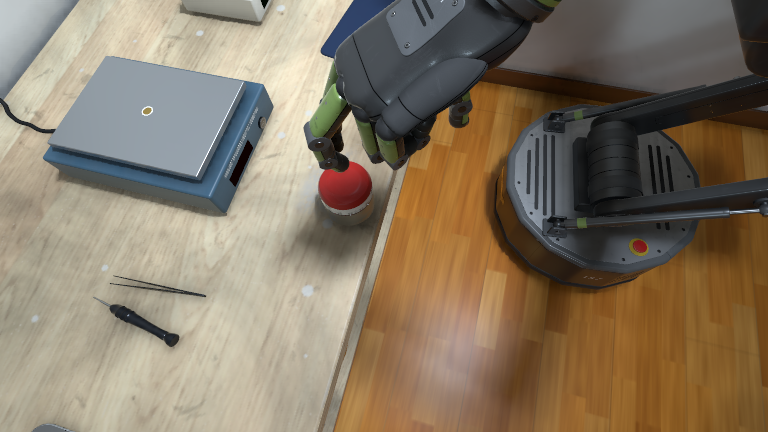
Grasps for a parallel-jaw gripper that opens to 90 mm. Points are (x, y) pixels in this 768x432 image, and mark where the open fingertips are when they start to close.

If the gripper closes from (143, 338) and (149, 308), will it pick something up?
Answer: Yes

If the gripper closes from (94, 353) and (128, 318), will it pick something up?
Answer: No

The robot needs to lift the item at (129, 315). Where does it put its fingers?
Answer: [[130, 335], [149, 307]]

